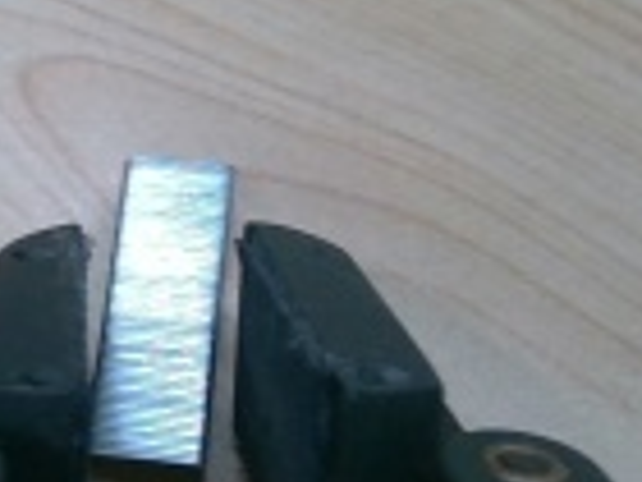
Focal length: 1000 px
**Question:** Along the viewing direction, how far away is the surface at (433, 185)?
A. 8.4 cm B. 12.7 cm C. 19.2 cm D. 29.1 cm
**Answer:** B. 12.7 cm

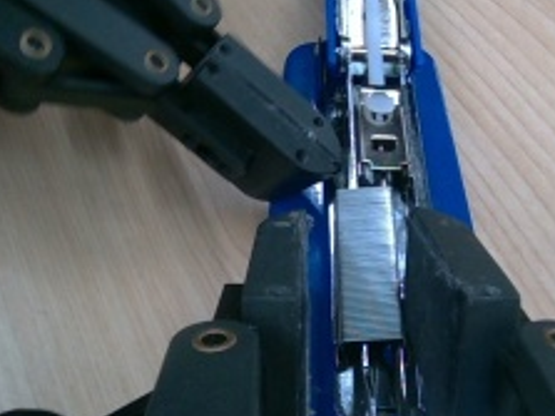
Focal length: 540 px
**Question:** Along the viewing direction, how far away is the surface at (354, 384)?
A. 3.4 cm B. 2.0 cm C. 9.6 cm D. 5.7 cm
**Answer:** C. 9.6 cm

